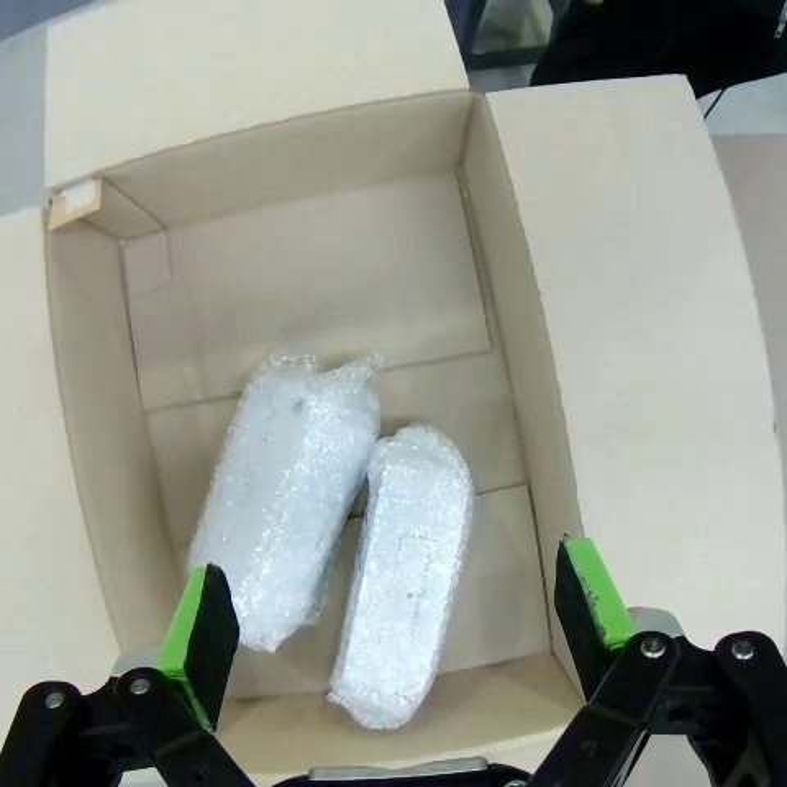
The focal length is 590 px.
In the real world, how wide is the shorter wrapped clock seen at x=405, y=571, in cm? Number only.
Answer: 5.5
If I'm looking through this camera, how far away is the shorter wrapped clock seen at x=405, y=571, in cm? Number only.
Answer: 30.4
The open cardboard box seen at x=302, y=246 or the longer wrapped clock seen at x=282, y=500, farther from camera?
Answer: open cardboard box
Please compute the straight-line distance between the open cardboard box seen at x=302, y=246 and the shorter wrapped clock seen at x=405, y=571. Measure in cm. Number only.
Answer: 21.7
